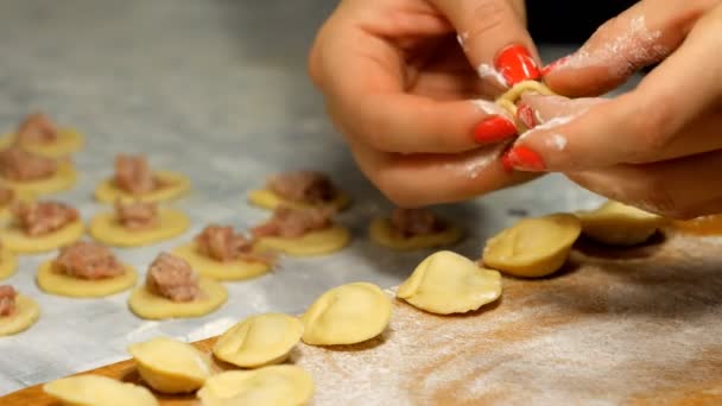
Work out how far the meat filling on dough @ <295, 222> is from the camera's viewpoint. Answer in inches. No need to be exact. Answer: Its depth is about 24 in.
